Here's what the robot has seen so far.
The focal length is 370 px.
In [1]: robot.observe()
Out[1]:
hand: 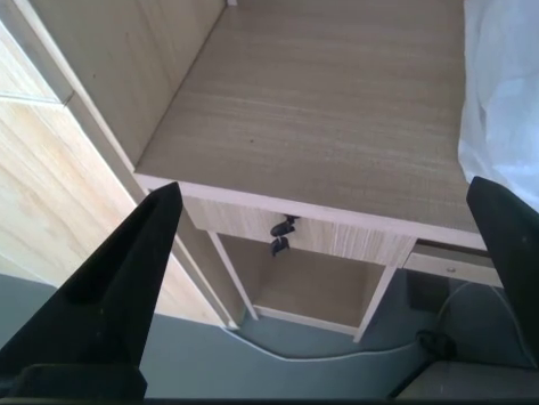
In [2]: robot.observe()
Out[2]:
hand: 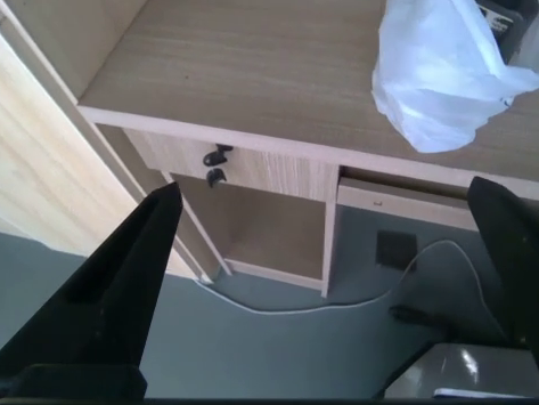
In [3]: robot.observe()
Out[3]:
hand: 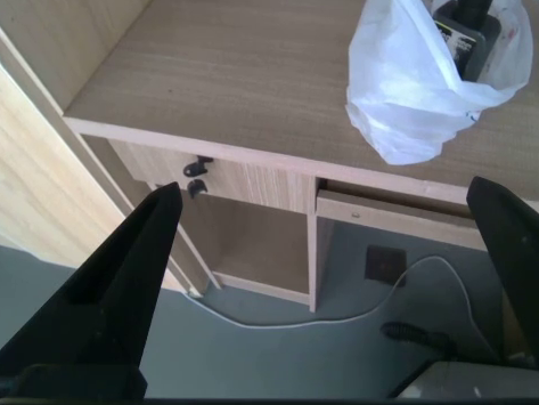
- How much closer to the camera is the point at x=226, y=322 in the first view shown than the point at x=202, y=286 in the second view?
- 15.8 centimetres
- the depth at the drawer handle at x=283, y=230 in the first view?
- 43.2 centimetres
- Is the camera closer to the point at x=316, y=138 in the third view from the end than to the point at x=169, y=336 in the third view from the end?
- Yes
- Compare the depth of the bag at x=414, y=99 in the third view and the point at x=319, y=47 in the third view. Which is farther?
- The point at x=319, y=47 in the third view
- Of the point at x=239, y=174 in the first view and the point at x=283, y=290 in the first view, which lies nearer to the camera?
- The point at x=239, y=174 in the first view
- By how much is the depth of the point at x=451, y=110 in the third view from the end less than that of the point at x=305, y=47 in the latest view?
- 8.3 centimetres
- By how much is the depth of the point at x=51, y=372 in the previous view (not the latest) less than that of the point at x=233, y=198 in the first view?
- 34.4 centimetres
